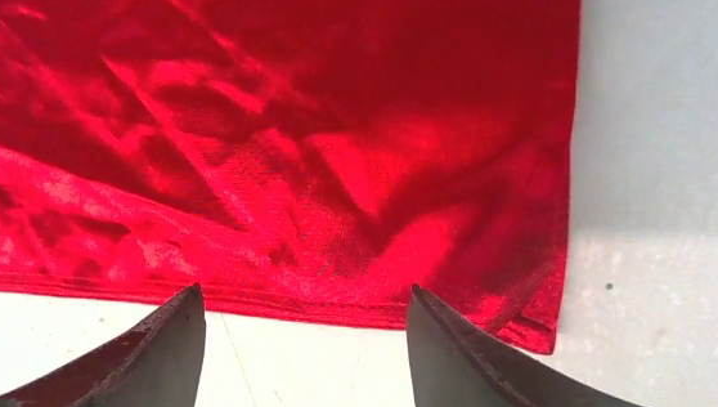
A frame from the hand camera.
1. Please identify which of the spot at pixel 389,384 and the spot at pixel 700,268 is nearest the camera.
The spot at pixel 700,268 is closest.
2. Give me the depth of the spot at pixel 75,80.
It's roughly 19.4 centimetres from the lens.
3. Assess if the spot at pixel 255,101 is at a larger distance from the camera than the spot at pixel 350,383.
nope
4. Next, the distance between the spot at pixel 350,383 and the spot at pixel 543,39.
About 13.8 centimetres apart.
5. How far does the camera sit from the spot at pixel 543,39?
It's about 13.7 centimetres away.
